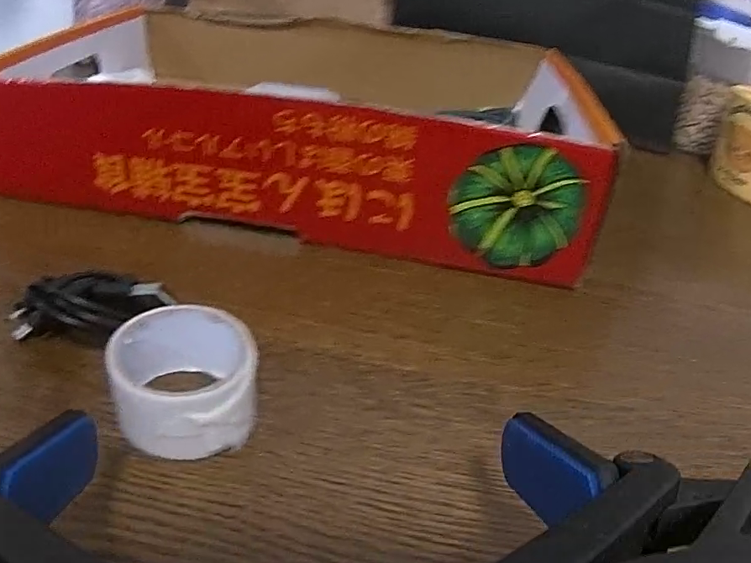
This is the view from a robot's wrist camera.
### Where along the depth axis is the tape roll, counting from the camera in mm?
170 millimetres

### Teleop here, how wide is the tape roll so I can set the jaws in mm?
42 millimetres

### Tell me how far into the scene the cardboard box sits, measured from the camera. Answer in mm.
272 millimetres

